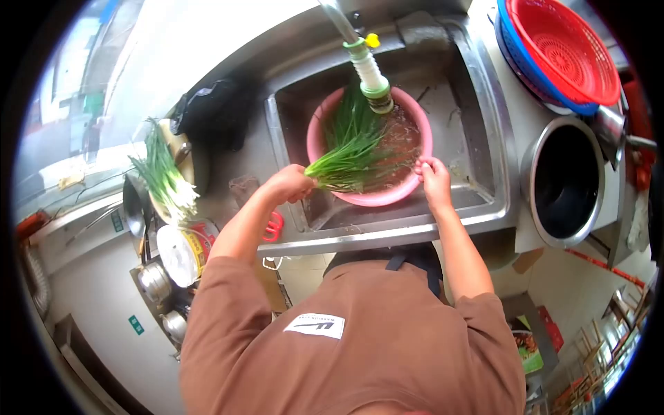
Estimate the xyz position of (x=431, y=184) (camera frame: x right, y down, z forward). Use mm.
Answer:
(191, -60, 409)

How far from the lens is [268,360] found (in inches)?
6.95

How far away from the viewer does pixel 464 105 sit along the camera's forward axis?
0.491 meters

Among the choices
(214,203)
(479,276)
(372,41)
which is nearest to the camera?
(372,41)

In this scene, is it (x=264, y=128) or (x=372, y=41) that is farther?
(x=264, y=128)

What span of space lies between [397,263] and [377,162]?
0.283m

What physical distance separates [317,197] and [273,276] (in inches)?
50.27

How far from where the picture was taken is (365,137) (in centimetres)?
56.8

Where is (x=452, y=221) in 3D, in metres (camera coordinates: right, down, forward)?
(0.222, 0.016, 0.377)

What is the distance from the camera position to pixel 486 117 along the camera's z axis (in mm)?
370

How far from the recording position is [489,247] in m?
0.589

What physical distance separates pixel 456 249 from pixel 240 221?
15.87 inches

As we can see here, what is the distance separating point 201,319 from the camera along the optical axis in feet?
0.662

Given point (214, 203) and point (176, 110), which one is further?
point (214, 203)

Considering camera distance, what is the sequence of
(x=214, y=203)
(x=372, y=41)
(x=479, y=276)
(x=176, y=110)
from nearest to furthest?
(x=372, y=41), (x=479, y=276), (x=176, y=110), (x=214, y=203)

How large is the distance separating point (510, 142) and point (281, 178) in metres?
0.528

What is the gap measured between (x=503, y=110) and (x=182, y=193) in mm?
844

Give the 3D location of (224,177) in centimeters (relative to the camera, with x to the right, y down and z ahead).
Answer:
(-37.7, -11.8, 62.9)

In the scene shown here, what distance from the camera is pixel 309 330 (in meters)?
0.231

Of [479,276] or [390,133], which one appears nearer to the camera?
[479,276]

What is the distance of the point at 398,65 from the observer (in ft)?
1.828

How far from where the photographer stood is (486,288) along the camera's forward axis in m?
0.320

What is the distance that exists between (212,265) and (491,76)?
69.9cm
